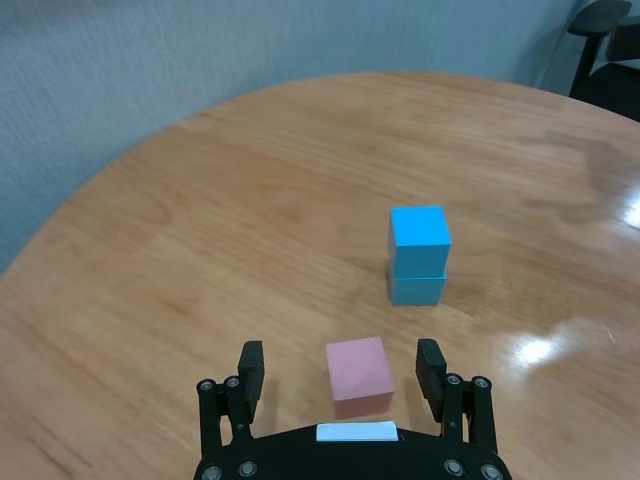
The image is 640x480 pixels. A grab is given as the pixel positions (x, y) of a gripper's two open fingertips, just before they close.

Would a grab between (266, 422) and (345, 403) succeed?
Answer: No

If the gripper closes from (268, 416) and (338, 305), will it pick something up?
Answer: No

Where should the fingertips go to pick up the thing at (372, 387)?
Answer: [[310, 390], [405, 378]]

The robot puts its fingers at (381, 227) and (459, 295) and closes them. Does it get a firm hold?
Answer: Yes

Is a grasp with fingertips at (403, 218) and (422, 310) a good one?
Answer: Yes

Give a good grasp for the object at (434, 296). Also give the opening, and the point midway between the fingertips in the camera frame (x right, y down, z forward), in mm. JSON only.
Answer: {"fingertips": [[371, 261], [455, 258]], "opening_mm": 51, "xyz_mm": [60, 10, 240]}

